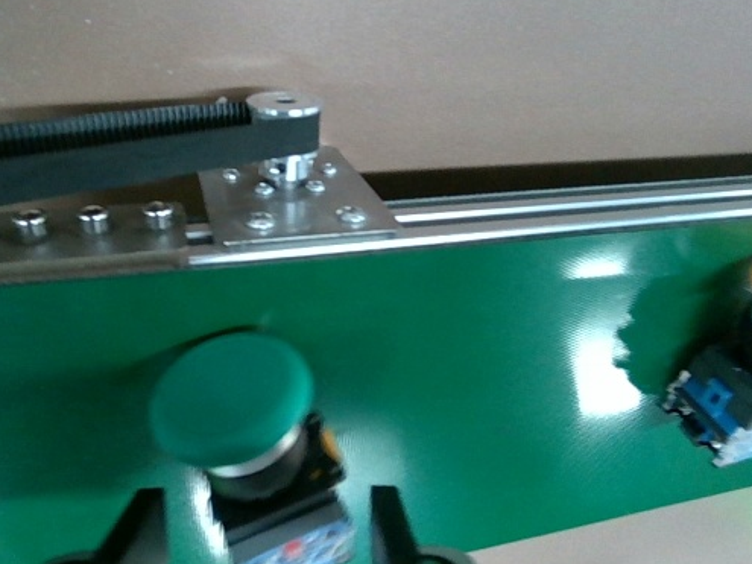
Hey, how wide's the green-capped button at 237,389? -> approximately 0.042 m
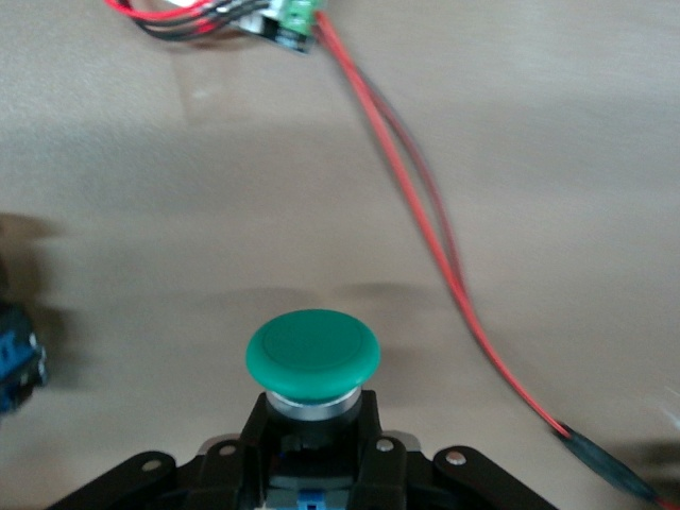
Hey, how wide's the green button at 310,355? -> approximately 0.041 m
